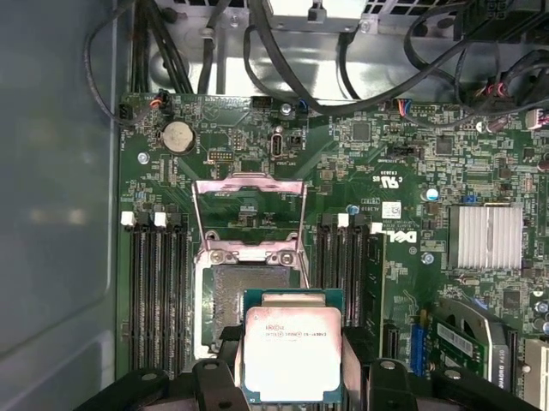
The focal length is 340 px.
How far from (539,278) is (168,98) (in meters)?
0.284

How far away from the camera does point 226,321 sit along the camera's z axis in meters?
0.229

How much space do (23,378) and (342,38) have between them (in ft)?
0.880

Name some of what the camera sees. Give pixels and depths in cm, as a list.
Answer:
- finned heatsink [485, 235]: 22.7 cm
- open socket [230, 287]: 22.9 cm
- green motherboard [386, 145]: 23.4 cm
- cpu [292, 351]: 14.3 cm

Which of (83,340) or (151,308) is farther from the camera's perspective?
(151,308)

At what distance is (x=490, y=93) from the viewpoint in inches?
8.82

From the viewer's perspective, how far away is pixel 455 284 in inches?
9.32

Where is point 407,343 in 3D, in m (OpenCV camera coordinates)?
(0.093, 0.094, 0.236)

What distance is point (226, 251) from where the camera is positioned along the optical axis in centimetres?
22.7

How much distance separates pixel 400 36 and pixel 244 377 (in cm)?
24.8

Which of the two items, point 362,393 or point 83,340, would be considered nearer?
point 362,393

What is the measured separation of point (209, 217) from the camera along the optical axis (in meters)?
0.231

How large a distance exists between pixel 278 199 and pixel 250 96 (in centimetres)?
7.3

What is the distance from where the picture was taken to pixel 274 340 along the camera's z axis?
143mm

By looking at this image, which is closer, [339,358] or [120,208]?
[339,358]

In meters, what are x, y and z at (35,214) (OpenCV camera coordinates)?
(-0.107, 0.002, 0.150)

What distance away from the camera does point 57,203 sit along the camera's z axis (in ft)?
0.542

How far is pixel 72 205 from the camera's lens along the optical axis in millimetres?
179
